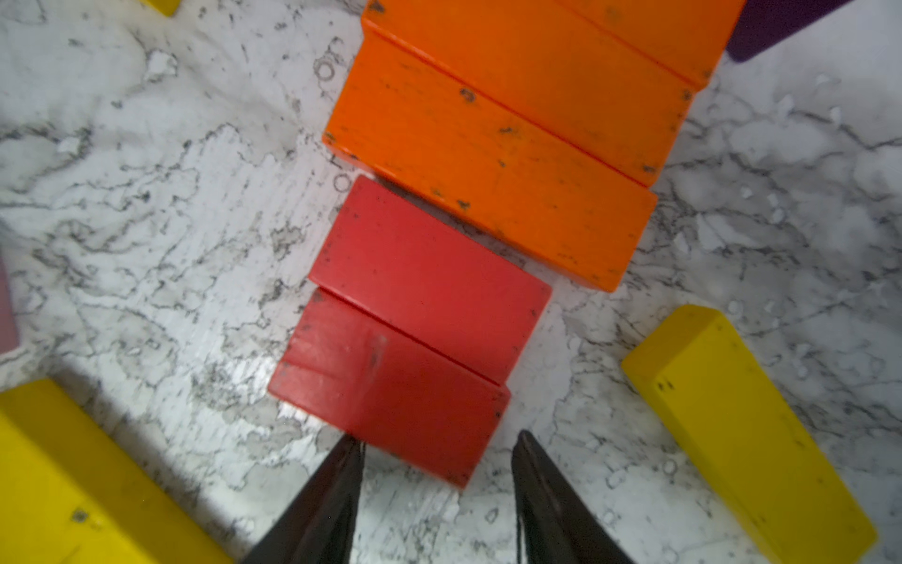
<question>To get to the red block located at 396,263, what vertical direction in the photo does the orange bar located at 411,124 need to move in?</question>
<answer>down</answer>
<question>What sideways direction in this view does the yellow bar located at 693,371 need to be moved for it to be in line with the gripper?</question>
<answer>left</answer>
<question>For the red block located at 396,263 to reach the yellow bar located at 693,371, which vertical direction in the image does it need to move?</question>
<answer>down</answer>
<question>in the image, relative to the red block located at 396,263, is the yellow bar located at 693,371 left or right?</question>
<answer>right</answer>
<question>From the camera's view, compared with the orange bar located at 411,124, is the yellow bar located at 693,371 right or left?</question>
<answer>right</answer>
